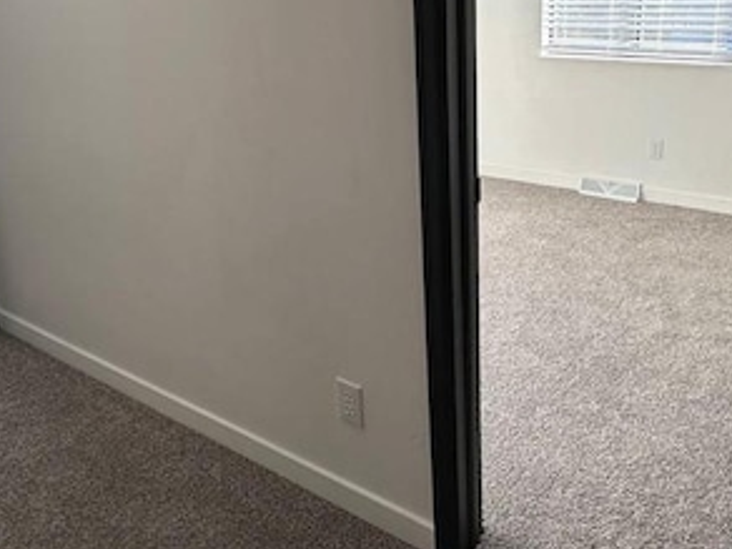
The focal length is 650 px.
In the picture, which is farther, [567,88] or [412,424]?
[567,88]

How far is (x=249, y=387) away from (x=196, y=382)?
26 cm

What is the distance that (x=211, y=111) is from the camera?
5.45 ft

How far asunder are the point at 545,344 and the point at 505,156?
2.27 metres

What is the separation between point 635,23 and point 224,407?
123 inches

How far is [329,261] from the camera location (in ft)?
5.18

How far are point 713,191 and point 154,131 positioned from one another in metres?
3.17

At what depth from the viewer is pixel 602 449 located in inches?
78.3

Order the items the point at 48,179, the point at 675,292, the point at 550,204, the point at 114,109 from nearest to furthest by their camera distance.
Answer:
the point at 114,109 < the point at 48,179 < the point at 675,292 < the point at 550,204

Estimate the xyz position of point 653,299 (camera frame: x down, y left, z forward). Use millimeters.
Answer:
(98, -1269, 2759)

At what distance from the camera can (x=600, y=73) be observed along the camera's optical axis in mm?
3802

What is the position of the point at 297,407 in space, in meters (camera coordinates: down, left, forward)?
(0.34, 0.17, 1.87)

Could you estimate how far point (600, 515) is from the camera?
1.77 metres

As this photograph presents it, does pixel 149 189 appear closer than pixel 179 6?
No

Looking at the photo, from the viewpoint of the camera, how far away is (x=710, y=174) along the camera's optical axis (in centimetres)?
357

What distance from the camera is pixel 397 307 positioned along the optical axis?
149cm

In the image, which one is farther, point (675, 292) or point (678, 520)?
point (675, 292)

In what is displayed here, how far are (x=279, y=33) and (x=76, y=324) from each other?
158 centimetres

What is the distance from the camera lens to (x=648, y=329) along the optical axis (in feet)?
8.36

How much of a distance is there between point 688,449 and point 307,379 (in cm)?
116

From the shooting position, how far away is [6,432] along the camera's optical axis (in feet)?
7.71

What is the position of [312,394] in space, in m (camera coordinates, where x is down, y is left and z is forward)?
(0.30, 0.13, 1.81)

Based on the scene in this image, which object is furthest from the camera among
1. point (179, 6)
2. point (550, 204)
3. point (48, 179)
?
point (550, 204)
